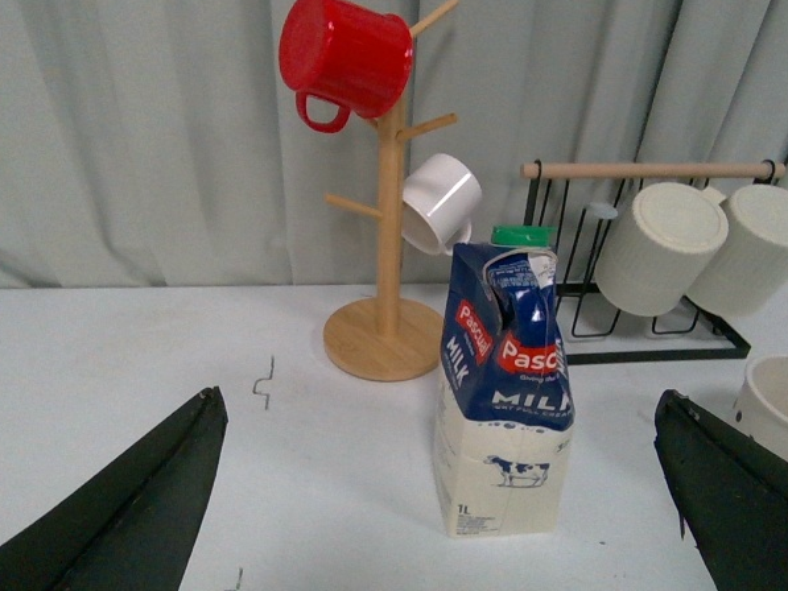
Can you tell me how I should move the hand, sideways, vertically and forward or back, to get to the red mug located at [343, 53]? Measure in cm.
left by 3.3 centimetres, up by 2.8 centimetres, forward by 28.4 centimetres
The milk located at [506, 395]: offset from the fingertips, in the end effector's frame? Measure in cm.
right by 5.5 centimetres, down by 11.6 centimetres, forward by 12.8 centimetres
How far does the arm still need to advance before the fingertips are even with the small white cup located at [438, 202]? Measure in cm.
approximately 34.8 centimetres
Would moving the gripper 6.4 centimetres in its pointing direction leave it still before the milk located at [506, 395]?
yes
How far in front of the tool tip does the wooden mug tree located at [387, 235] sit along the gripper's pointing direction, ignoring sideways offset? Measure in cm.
approximately 33.3 centimetres
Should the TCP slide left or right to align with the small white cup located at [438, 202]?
right
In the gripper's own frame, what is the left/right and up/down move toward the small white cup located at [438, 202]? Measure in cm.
right by 4.0 centimetres, down by 9.8 centimetres
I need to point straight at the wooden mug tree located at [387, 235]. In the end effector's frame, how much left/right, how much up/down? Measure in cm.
left by 0.4 centimetres, down by 12.2 centimetres
